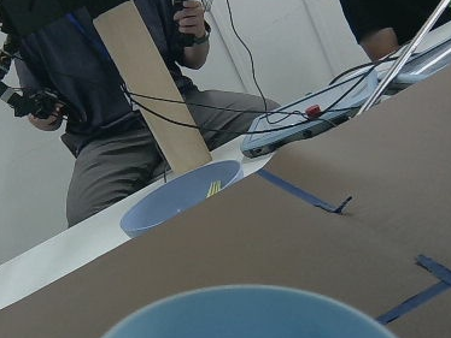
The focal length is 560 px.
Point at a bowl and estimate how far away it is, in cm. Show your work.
Position in the image: (182, 193)
Endpoints: (120, 226), (238, 162)
Apparent size = sqrt((238 - 120)^2 + (226 - 162)^2) = 134 px
Actual size ≈ 19.8 cm
Depth = focal length * actual size / apparent size = 560 * 19.8 / 134 = 82.7 cm
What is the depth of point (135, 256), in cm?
64.2
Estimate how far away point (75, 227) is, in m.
1.347
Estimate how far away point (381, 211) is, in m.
0.466
